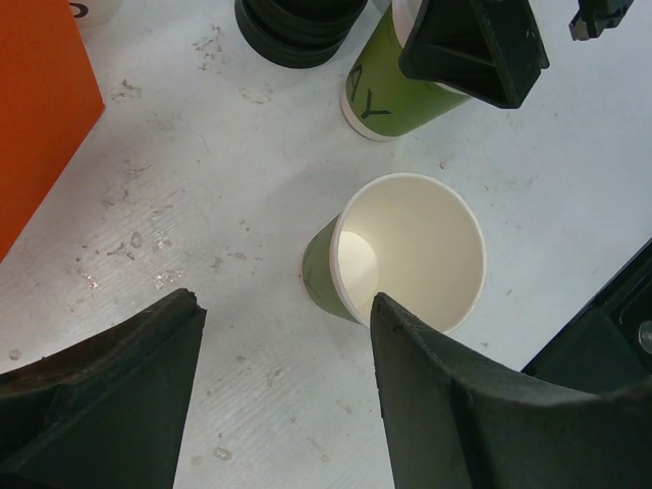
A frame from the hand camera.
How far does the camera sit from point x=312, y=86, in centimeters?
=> 34.5
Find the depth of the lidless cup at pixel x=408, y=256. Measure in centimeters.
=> 30.3
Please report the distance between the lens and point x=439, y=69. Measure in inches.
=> 8.8
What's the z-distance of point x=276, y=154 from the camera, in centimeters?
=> 32.8
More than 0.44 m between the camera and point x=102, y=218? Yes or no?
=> No.
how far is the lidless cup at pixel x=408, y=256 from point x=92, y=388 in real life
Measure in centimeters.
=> 25.0
